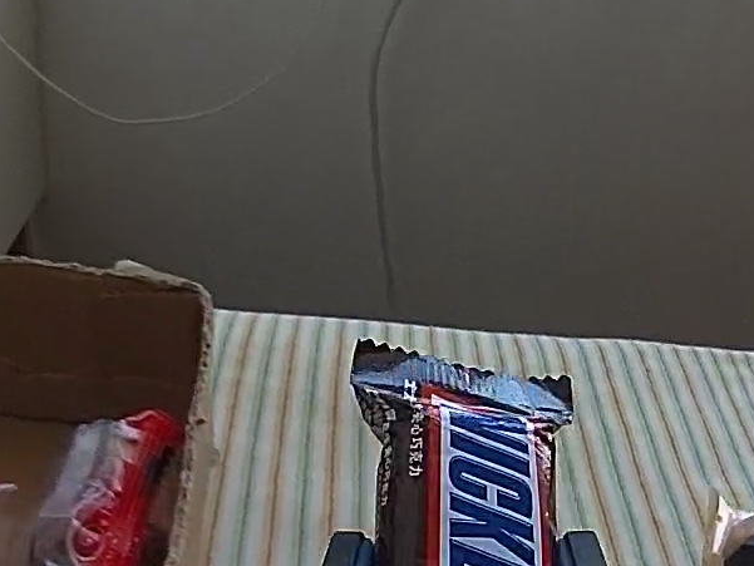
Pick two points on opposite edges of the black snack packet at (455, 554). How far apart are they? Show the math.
Real size ≈ 2.6 cm
Edges: (377, 554), (552, 554)
Apparent size = 552 − 377 = 175 px
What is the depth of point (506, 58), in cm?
58.5
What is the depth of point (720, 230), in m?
0.714
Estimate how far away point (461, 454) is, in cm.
11.9
